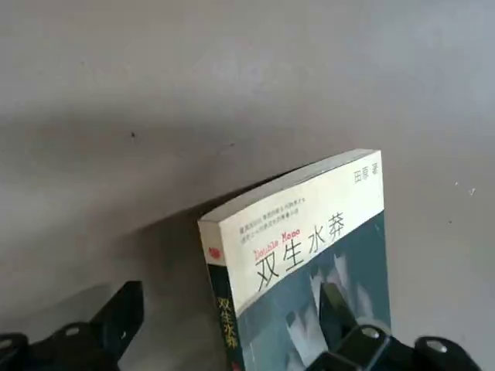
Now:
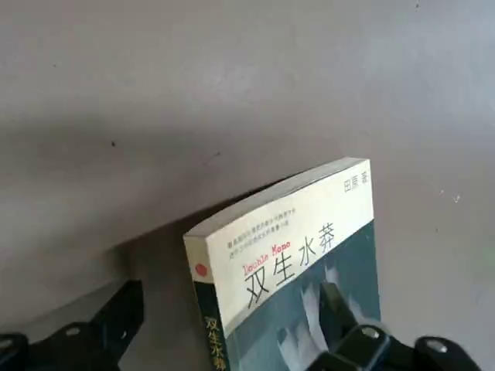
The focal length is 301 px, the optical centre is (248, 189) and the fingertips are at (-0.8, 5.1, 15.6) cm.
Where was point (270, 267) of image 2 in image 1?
[280, 253]
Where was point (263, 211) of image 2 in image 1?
[274, 199]
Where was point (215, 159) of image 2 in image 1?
[228, 150]
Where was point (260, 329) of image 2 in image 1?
[270, 311]
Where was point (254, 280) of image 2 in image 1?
[264, 264]
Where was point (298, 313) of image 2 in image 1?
[307, 298]
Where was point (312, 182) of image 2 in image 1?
[322, 173]
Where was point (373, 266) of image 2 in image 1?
[382, 258]
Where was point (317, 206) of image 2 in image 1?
[327, 196]
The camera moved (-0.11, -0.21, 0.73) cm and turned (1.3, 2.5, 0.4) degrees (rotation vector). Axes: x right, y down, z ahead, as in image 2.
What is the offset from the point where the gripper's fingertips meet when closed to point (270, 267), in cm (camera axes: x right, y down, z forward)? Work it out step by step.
In image 1: (280, 253)
Lens distortion: small
With the camera's turn undone = (280, 253) rotated by (-1.3, -2.5, -0.4) degrees = (267, 260)
Parallax in y = 260 - 267 = -7 px, too small to triangulate
Depth ~ 15.9 cm
Right of the camera = (x - centre x) * depth / focal length = (270 - 248) * 15.9 / 301 = 1.2 cm
Down from the camera = (y - centre y) * depth / focal length = (267 - 189) * 15.9 / 301 = 4.1 cm
From the fingertips = (right, down, depth) - fingertips = (1.2, 4.1, 15.9) - (-0.8, 5.1, 15.6) = (2.0, -1.0, 0.3) cm
If I closed now, would that point be between the fingertips? yes
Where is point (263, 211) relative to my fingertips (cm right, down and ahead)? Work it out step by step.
In image 1: (274, 199)
Lens distortion: small
With the camera's turn undone = (274, 199) rotated by (-1.3, -2.5, -0.4) degrees = (261, 206)
Parallax in y = 206 - 211 = -5 px, too small to triangulate
Depth ~ 15.2 cm
Right of the camera = (x - centre x) * depth / focal length = (263 - 248) * 15.2 / 301 = 0.8 cm
Down from the camera = (y - centre y) * depth / focal length = (211 - 189) * 15.2 / 301 = 1.1 cm
From the fingertips = (right, down, depth) - fingertips = (0.8, 1.1, 15.2) - (-0.8, 5.1, 15.6) = (1.6, -4.0, -0.4) cm
If I closed now, would that point be between the fingertips? no
